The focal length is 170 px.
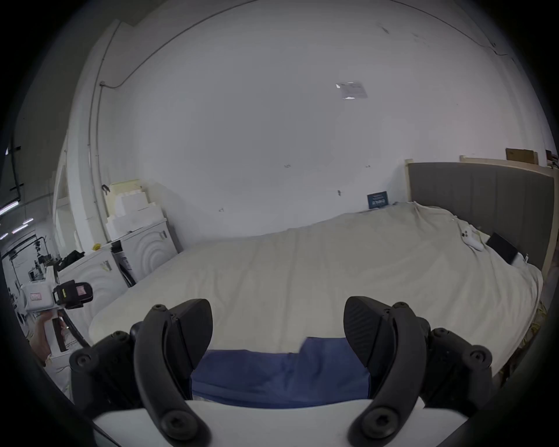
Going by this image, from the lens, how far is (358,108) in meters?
0.99

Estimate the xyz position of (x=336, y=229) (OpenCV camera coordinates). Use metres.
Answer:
(0.341, 0.033, 0.963)

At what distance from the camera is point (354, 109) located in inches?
39.49

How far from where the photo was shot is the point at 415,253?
1.584 ft

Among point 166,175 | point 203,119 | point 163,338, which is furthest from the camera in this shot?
point 166,175

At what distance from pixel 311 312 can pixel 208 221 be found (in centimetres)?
128.5

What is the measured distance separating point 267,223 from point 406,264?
1.06 m

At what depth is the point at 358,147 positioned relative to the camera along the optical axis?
1.09 metres

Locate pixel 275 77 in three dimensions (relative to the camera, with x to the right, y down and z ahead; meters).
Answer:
(-0.036, -1.193, 1.002)

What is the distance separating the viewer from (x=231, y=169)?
1.27 m

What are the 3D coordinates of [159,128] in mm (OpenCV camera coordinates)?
(-1239, -984, 1231)

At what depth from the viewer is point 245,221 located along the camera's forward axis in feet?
4.53

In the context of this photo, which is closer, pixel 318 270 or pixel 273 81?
pixel 318 270

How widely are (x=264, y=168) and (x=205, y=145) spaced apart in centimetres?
58.2

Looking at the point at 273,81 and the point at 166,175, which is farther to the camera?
the point at 166,175

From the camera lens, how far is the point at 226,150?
1230 millimetres

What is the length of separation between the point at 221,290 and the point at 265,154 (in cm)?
100.5

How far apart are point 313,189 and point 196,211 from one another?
3.481 feet

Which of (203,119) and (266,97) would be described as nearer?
(266,97)

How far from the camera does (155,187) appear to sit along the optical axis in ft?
4.69

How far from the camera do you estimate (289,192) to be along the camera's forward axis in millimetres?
1261

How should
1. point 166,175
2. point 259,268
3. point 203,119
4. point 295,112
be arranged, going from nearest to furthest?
point 259,268 < point 295,112 < point 203,119 < point 166,175

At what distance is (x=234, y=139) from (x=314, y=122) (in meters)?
0.64
